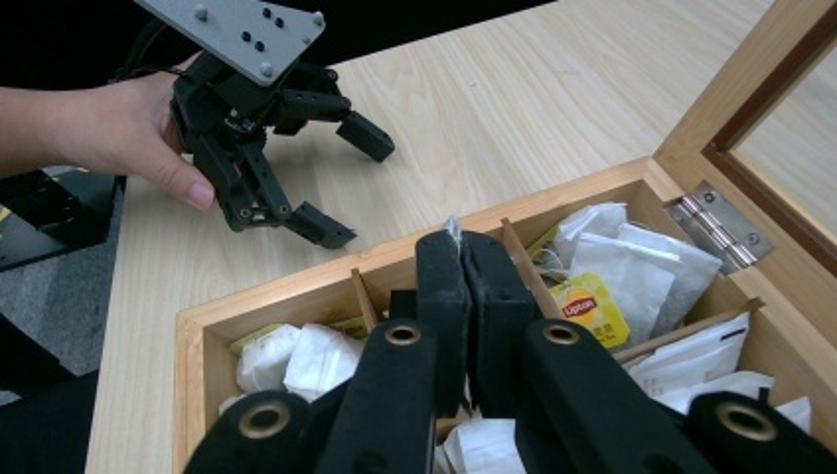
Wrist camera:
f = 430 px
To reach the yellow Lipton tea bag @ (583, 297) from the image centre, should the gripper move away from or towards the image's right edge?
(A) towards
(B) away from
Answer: A
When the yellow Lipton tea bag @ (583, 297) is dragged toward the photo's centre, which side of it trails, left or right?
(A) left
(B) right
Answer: B
